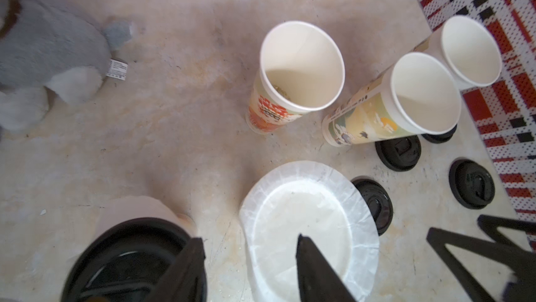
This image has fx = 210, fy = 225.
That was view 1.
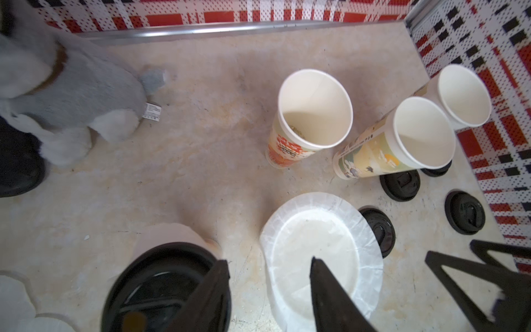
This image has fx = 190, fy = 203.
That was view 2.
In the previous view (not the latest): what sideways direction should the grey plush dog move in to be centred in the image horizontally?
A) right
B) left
A) right
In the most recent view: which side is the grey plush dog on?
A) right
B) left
B) left
